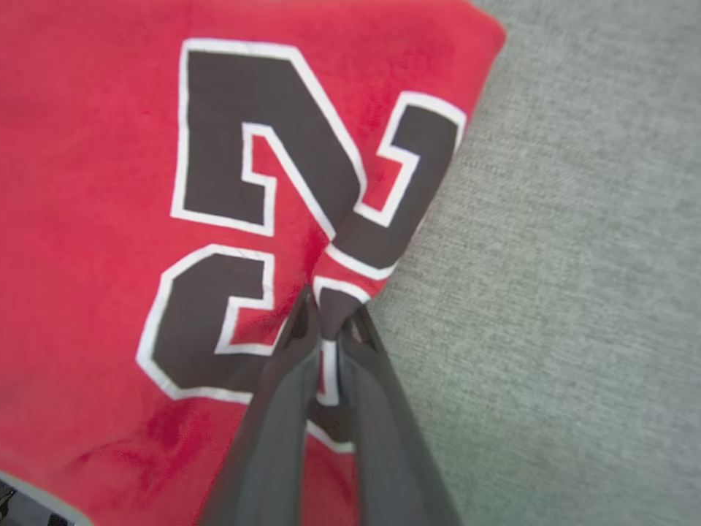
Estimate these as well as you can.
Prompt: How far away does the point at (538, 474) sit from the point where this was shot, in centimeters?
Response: About 9.7 cm

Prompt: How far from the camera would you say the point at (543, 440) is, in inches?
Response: About 3.8 in

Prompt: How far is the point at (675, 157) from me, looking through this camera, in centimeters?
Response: About 9.1 cm

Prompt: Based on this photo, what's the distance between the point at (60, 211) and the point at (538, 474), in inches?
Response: About 6.2 in

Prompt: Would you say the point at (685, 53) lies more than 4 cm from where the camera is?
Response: Yes

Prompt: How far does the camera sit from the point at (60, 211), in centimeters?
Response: About 10.3 cm

